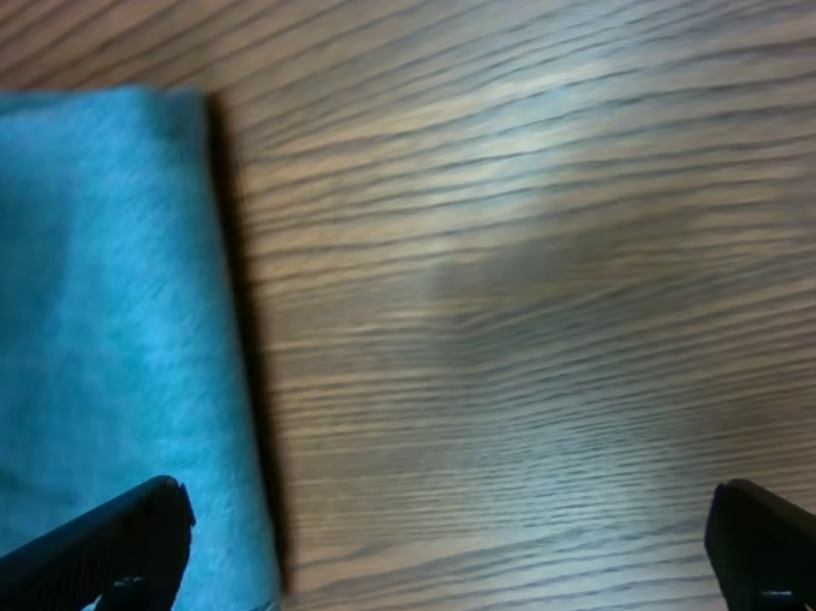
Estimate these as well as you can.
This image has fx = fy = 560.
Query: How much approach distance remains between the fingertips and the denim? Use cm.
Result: Approx. 12.1 centimeters.
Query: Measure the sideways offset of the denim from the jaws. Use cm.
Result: 15.4 centimeters to the left or so.
